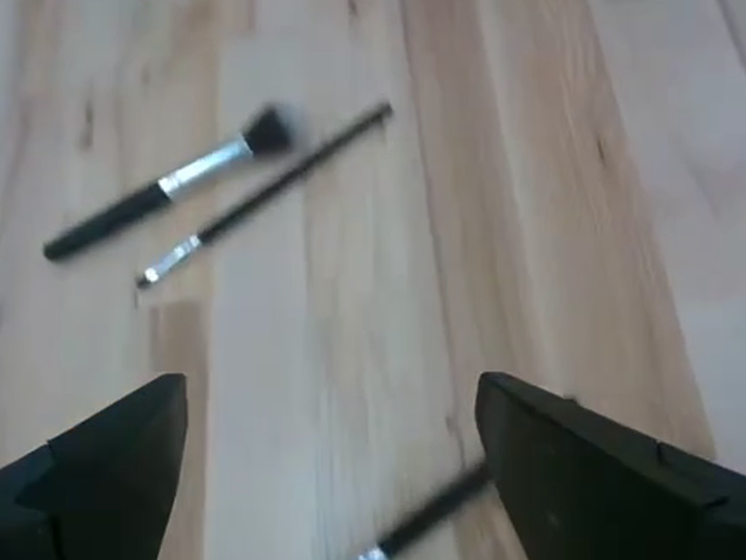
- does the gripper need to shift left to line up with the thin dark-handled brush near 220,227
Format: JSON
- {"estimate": true}
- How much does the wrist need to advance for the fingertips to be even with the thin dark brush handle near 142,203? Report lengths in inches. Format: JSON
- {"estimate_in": 6.8}
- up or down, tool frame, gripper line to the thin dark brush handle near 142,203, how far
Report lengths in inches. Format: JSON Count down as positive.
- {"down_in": -0.3}
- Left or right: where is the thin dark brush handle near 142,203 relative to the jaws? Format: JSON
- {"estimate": "left"}
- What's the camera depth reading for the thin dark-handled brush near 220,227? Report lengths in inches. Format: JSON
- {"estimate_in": 10.1}
